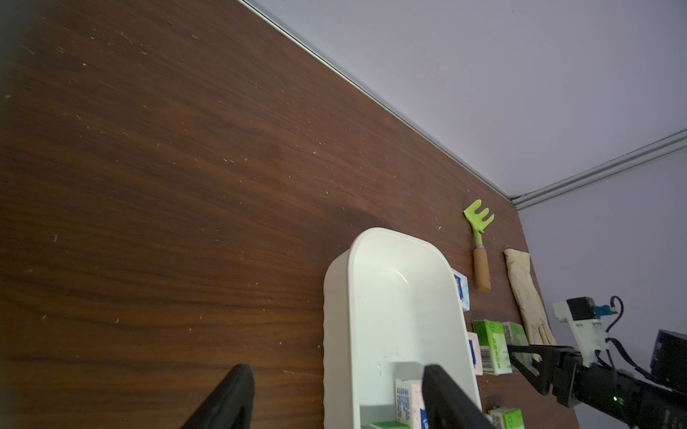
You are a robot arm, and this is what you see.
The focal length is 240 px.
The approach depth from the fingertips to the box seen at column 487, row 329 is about 21 centimeters.
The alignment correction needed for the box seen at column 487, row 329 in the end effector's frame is 23 centimeters to the right and 21 centimeters down.
